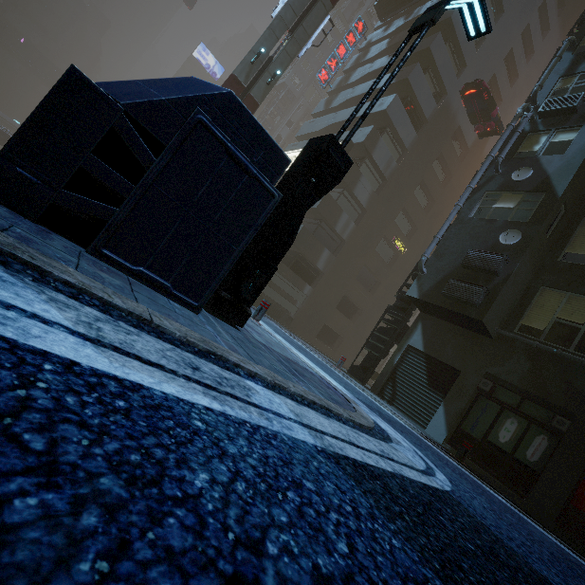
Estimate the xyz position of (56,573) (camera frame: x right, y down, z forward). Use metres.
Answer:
(-0.36, 0.43, 0.46)

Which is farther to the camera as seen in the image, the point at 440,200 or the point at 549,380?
the point at 440,200

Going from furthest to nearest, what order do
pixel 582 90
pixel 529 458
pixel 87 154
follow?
1. pixel 582 90
2. pixel 529 458
3. pixel 87 154

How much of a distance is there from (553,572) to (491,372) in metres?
8.53

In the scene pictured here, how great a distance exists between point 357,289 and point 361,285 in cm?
49

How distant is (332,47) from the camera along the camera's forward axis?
48.6 meters

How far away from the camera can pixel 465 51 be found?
24.6 meters

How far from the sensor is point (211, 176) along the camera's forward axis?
9.81ft

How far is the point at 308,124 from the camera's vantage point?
101ft

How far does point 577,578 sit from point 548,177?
12.0 m

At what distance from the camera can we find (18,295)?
1175mm

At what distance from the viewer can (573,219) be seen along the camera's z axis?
11.1 metres

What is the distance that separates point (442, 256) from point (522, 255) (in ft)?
8.52

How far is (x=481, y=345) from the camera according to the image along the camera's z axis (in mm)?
10882

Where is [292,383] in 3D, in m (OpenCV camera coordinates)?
(0.00, 0.92, 3.06)

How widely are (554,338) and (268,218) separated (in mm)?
10568

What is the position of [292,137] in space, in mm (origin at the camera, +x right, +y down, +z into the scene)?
(-36, -24365, 47771)

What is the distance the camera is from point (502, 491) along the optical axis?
7624 mm

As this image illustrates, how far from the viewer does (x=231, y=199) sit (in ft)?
10.4

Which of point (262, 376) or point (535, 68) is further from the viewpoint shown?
point (535, 68)

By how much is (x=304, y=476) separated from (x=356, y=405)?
384 cm

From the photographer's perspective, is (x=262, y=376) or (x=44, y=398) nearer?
(x=44, y=398)

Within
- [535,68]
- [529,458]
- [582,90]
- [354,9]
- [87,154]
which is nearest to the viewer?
[87,154]
